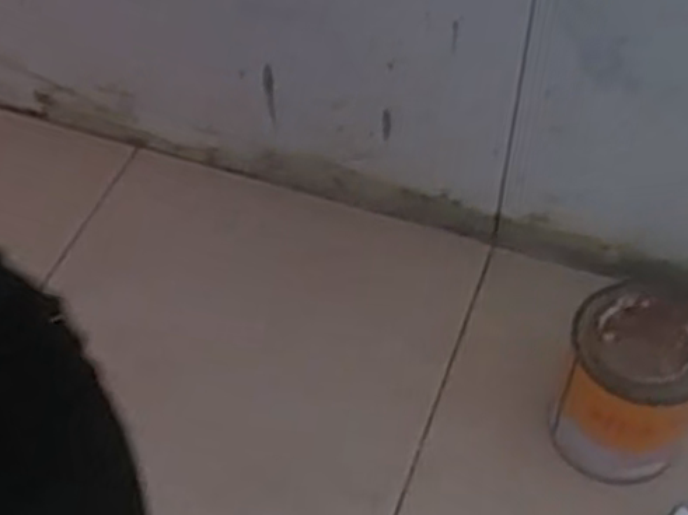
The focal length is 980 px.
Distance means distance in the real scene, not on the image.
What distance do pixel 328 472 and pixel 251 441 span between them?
53 mm

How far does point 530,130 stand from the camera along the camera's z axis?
1.947 ft

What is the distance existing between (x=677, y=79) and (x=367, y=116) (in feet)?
0.657

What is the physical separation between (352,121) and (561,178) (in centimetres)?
14.0

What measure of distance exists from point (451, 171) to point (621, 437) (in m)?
0.206

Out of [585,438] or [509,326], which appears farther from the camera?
[509,326]

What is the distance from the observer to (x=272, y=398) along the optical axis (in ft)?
2.087

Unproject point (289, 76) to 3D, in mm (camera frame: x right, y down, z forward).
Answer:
(-35, -118, 635)

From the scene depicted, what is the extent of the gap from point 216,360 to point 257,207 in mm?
136

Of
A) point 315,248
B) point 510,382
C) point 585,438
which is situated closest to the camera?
point 585,438

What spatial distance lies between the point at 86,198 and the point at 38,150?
54mm

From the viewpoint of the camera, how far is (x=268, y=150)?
70.6 centimetres

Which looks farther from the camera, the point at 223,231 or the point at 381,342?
the point at 223,231

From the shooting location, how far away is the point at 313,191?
72.1 cm

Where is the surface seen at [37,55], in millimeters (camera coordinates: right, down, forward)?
(-227, -150, 723)

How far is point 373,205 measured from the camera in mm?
709

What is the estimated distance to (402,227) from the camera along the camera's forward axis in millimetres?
708

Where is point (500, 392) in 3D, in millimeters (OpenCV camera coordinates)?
(100, 86, 627)

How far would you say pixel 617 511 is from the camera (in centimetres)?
57.6

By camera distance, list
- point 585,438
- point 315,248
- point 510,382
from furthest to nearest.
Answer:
point 315,248, point 510,382, point 585,438

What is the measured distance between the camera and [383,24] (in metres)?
0.578

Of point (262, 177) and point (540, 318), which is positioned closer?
point (540, 318)

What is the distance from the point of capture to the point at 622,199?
0.615 meters
